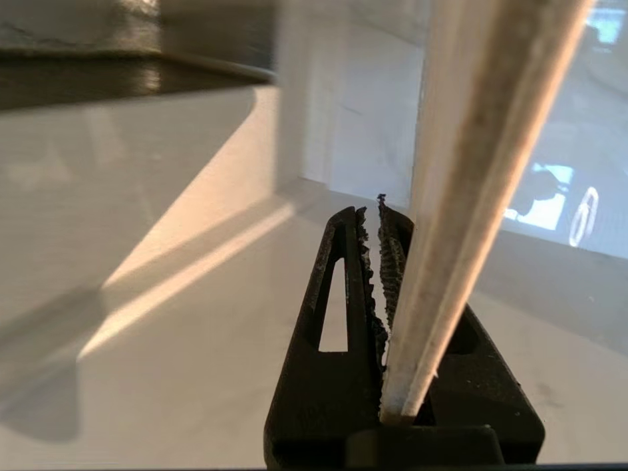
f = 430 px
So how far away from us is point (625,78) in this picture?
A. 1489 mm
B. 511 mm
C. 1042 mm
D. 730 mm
B
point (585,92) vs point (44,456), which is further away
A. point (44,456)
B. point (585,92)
B
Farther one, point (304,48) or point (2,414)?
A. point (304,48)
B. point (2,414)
A
